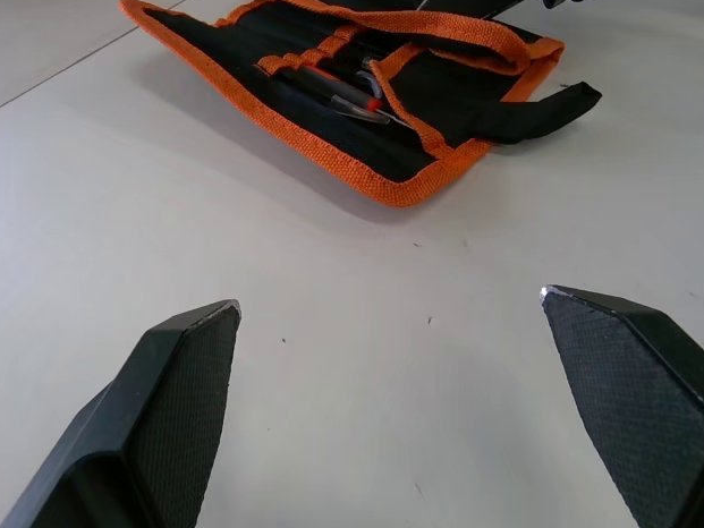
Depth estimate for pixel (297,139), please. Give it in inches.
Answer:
6.7in
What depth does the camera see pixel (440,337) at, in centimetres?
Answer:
13.0cm
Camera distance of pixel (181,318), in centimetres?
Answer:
8.1cm
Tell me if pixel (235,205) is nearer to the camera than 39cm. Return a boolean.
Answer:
True
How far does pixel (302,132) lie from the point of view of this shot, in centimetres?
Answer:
17.0cm
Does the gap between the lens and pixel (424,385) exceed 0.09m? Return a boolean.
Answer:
True
